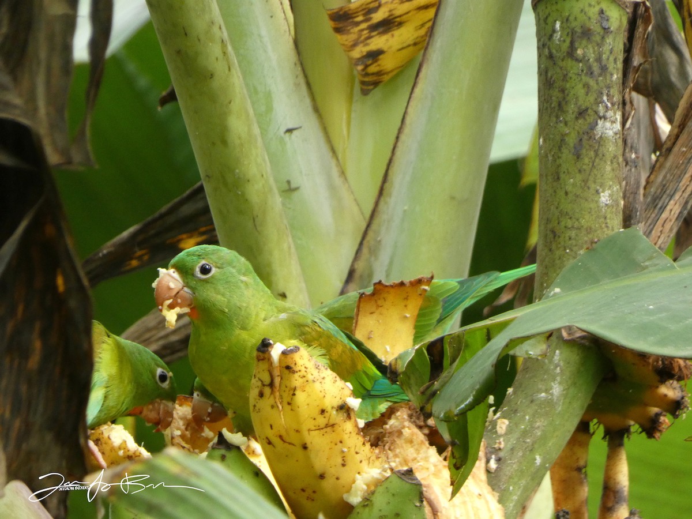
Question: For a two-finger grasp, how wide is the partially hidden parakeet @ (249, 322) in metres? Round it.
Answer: 0.05 meters

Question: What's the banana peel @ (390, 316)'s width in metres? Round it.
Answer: 0.03 meters

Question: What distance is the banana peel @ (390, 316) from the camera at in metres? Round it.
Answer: 0.39 meters

